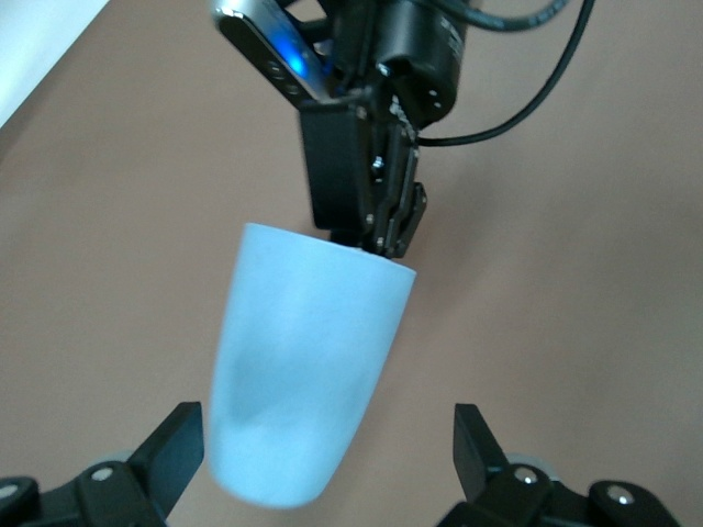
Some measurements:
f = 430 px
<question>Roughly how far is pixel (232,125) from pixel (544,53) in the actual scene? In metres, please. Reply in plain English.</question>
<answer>Measured in 3D, the distance from pixel (232,125) to pixel (544,53) is 0.400 m.</answer>
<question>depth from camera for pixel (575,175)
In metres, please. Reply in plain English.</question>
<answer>From the viewpoint of this photo, pixel (575,175) is 0.514 m away.</answer>
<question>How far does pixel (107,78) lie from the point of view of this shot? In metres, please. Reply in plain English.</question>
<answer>In camera coordinates, pixel (107,78) has a depth of 0.541 m.</answer>
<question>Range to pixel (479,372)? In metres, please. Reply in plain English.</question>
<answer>Pixel (479,372) lies at roughly 0.484 m from the camera.</answer>
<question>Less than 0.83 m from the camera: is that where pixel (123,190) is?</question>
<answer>yes</answer>
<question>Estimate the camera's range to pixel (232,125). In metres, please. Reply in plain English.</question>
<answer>Pixel (232,125) appears at a camera distance of 0.530 m.</answer>
